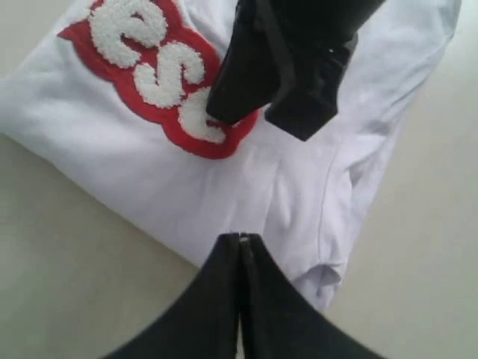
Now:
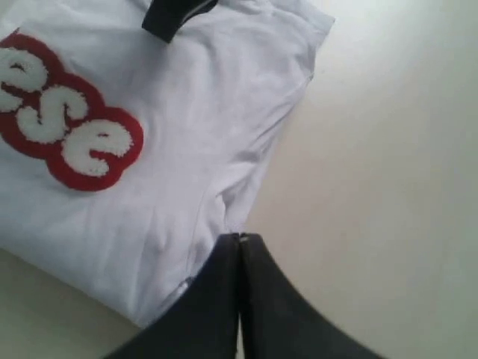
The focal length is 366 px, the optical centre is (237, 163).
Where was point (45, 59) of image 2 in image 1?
[165, 9]
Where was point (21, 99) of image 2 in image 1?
[139, 55]
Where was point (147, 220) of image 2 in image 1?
[269, 193]
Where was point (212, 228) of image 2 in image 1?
[340, 207]
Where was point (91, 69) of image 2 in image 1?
[207, 24]
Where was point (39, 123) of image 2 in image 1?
[156, 83]
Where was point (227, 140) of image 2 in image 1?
[355, 106]
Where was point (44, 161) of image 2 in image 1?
[160, 126]
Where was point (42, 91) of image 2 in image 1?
[160, 47]
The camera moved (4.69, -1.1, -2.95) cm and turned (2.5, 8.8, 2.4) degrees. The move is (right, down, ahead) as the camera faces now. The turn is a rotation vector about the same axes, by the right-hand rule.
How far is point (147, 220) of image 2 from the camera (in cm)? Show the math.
Same point in image 1: (269, 193)
Lens distortion: small
Without the rotation = (269, 193) rotated by (-2.5, -8.8, -2.4) degrees = (214, 209)
Disparity in x = 214 - 147 = 67 px
Pixels from centre = 214 - 237 = -23 px
Depth = (focal length · move right - pixels from centre · move ahead) / disparity = (366 · 4.69 - (-23) · (-2.95)) / 67 = (1716.54 - 67.85) / 67 = 1648.69 / 67 = 24.6 cm
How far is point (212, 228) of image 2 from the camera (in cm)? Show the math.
Same point in image 1: (340, 207)
Lens distortion: small
Without the rotation = (340, 207) rotated by (-2.5, -8.8, -2.4) degrees = (284, 219)
Disparity in x = 284 - 212 = 72 px
Pixels from centre = 284 - 237 = 47 px
Depth = (focal length · move right - pixels from centre · move ahead) / disparity = (366 · 4.69 - 47 · (-2.95)) / 72 = (1716.54 - (-138.65)) / 72 = 1855.19 / 72 = 25.8 cm
